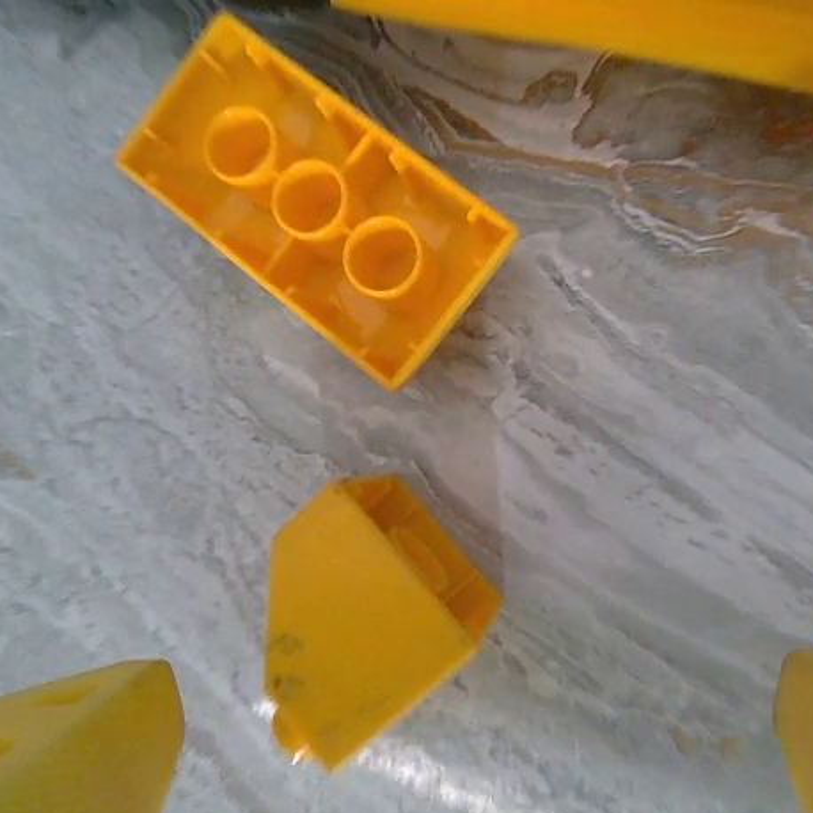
**Jaw opening for the sloped brick located at (366, 613) (mm)? A rough figure will do. Number only.**
40

**Tell me how far it is between the sloped brick located at (366, 613) and the flat brick located at (318, 222). [mm] A rough figure will do. Number only.**
64

